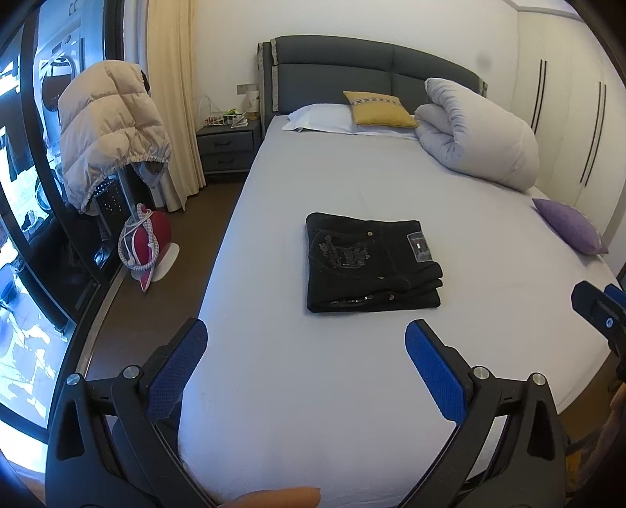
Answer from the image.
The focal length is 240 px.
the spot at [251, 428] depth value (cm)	28
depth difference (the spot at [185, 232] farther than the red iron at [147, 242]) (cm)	44
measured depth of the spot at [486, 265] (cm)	53
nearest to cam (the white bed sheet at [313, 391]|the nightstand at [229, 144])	white bed sheet
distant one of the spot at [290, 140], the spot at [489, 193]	spot at [290, 140]
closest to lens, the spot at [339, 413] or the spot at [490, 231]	spot at [339, 413]
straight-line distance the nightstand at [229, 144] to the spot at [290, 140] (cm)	67
